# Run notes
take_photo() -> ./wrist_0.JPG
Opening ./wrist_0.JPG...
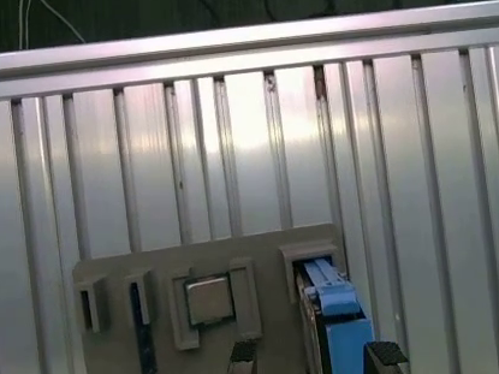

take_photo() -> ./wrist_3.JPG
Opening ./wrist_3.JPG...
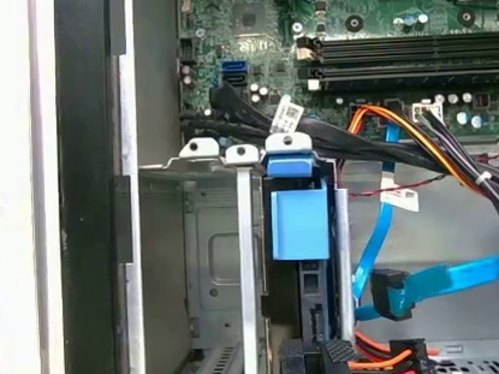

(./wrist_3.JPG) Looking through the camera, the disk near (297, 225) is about 17.8 cm away.
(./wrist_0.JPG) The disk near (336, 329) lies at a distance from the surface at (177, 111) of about 22.9 cm.
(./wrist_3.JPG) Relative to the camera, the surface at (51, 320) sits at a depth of 36.0 cm.
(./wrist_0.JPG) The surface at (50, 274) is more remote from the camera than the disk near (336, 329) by 16.7 cm.
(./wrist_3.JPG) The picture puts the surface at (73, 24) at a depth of 17.3 cm.
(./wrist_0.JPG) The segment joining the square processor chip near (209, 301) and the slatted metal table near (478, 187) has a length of 23.2 cm.
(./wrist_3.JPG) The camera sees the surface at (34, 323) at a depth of 36.2 cm.
